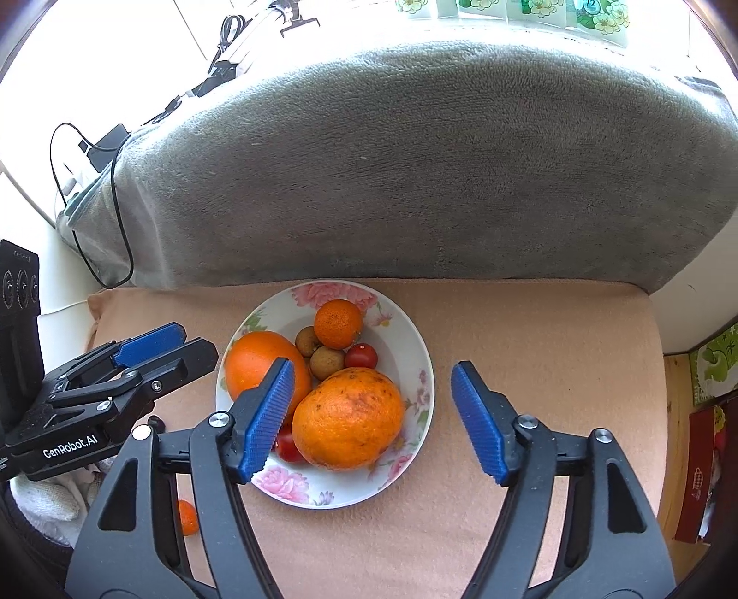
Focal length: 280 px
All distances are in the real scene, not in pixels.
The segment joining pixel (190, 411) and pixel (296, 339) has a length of 16.1 cm.
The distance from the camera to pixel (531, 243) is 16.4 cm.
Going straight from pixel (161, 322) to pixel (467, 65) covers 41.8 cm.
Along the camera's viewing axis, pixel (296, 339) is 22.1 cm out.
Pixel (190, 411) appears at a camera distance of 23.8 cm.
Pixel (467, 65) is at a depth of 8.0 cm.
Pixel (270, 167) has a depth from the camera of 13.8 cm.
